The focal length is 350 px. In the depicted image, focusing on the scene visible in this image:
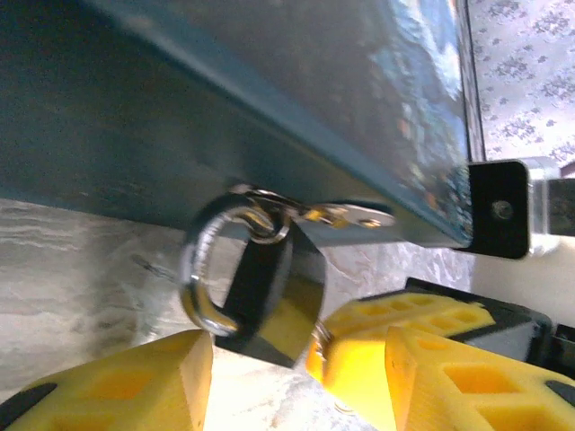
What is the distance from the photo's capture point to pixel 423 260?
1.169ft

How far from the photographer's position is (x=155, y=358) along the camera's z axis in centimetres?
7.3

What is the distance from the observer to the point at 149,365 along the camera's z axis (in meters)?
0.07

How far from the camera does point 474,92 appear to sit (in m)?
0.56

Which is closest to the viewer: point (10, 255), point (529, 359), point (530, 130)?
point (10, 255)

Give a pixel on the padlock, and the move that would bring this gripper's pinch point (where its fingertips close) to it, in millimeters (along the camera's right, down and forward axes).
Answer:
(269, 292), offset (-7, -17, -8)

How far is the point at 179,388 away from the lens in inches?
2.73

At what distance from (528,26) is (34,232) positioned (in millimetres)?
809

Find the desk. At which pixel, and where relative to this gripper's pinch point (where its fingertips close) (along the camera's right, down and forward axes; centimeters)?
(81, 260), offset (-5.4, -2.4, -0.6)

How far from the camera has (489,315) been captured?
12.3 cm

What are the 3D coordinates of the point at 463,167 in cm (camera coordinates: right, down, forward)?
(6.0, -1.7, 12.2)

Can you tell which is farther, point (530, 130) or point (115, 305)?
point (530, 130)

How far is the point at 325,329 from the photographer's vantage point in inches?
4.40

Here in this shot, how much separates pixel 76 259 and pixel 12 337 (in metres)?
0.02

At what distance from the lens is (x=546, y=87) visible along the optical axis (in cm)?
61.1

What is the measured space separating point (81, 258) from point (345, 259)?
0.15m

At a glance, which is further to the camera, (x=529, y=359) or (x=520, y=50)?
(x=520, y=50)

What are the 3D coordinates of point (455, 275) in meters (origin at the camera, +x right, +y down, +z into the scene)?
(0.230, 0.083, 0.492)

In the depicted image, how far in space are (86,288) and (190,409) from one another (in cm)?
4.0

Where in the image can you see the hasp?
(346, 214)
